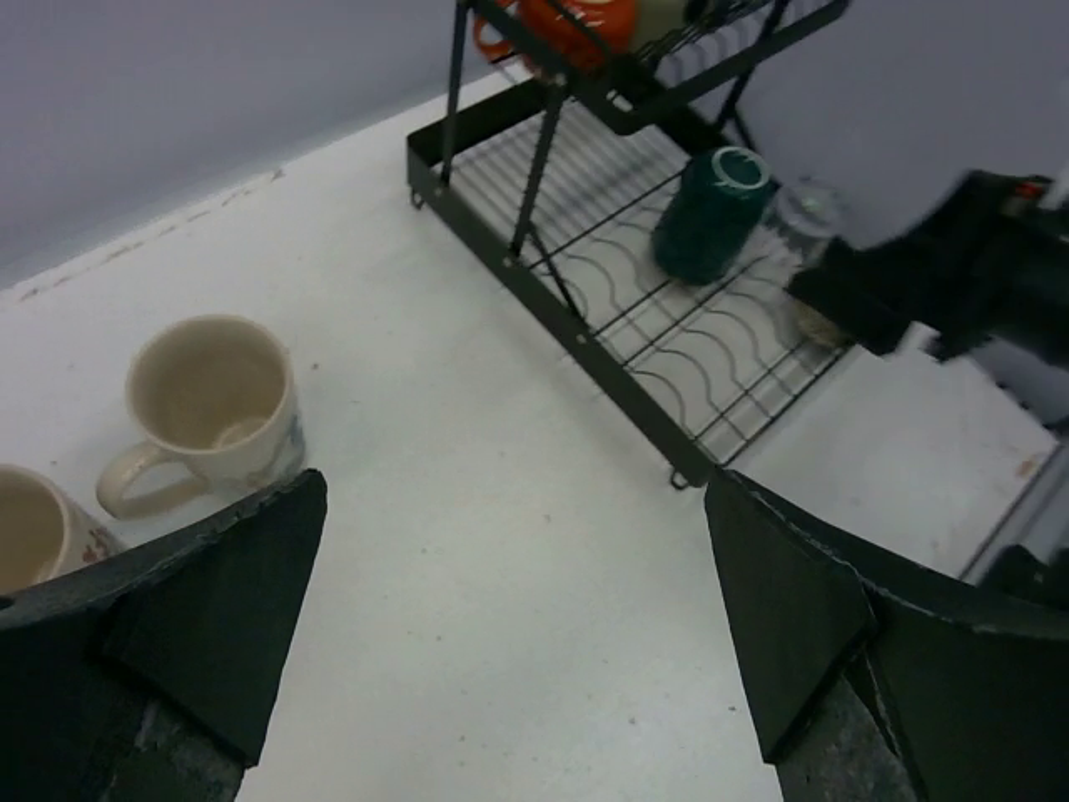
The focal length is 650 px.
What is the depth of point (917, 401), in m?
0.64
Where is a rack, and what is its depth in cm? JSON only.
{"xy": [555, 199], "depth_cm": 66.3}
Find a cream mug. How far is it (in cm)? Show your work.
Pixel: (209, 385)
Endpoints: (170, 328), (208, 491)
Apparent span = √((208 − 170)² + (491 − 328)²) = 167 px
Real span ≈ 10.8 cm
Distance from the camera = focal length × real span ÷ apparent span = 650 × 10.8 ÷ 167 = 42.0 cm
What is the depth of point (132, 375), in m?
0.38
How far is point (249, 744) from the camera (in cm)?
11.2
